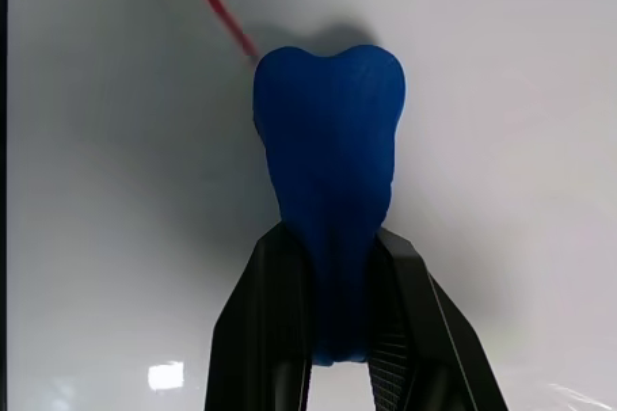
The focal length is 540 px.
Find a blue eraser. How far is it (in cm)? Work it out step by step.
Position in the image: (327, 111)
Opposite edges: (329, 57), (329, 364)
Span in the image = 364 - 57 = 307 px
Real span ≈ 6.8 cm
Depth = focal length · real span / span in the image = 540 · 6.8 / 307 = 12.0 cm
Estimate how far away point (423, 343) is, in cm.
8.8
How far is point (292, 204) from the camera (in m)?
0.119
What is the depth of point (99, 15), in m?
0.134
